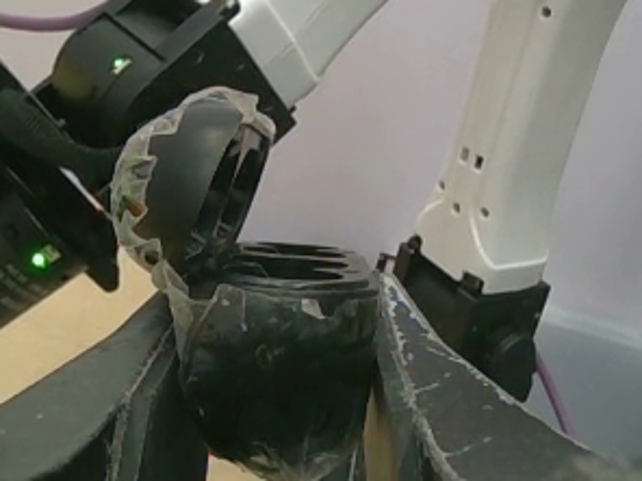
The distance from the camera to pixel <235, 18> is 289 mm.
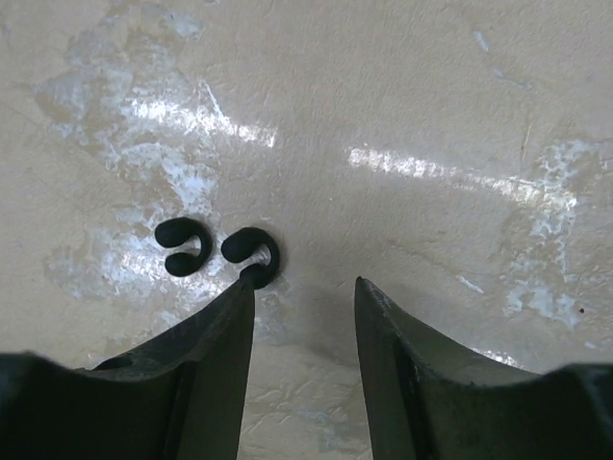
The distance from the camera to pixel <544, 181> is 163 mm.
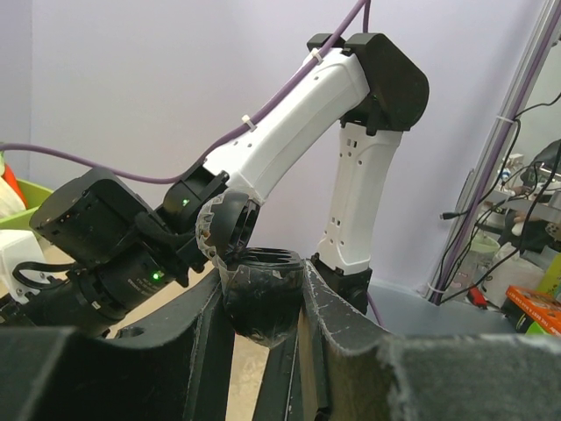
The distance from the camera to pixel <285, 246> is 818 mm.
